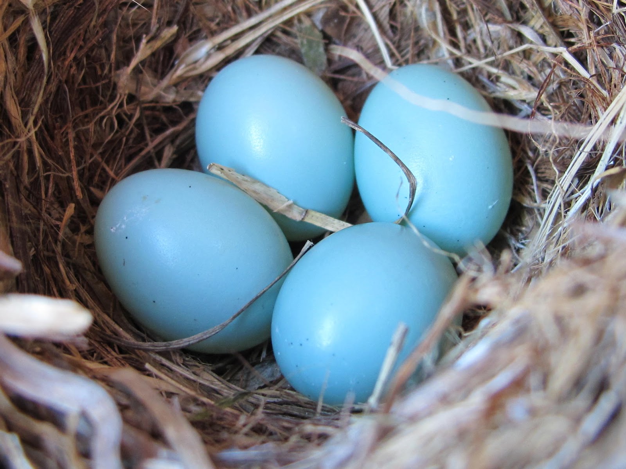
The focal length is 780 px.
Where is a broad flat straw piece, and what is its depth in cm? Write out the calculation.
Pixel: (276, 199)
Endpoints: (208, 166), (342, 229)
Size in pixels = sqrt((342 - 208)**2 + (229 - 166)**2) = 148 px
True size ~ 1.6 cm
Distance from the camera = focal length * true size / size in pixels = 780 * 1.6 / 148 = 8.4 cm
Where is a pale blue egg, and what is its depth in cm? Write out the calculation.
Pixel: (190, 257)
Endpoints: (106, 195), (271, 315)
Size in pixels = sqrt((271 - 106)**2 + (315 - 195)**2) = 204 px
True size ~ 2.0 cm
Distance from the camera = focal length * true size / size in pixels = 780 * 2.0 / 204 = 7.6 cm
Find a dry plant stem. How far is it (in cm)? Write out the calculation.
Pixel: (209, 331)
Endpoints: (123, 346), (311, 244)
Size in pixels = sqrt((311 - 123)**2 + (346 - 244)**2) = 214 px
True size ~ 2.0 cm
Distance from the camera = focal length * true size / size in pixels = 780 * 2.0 / 214 = 7.3 cm
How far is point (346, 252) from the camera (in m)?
0.073
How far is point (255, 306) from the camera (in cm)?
7.7
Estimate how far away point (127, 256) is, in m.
0.074
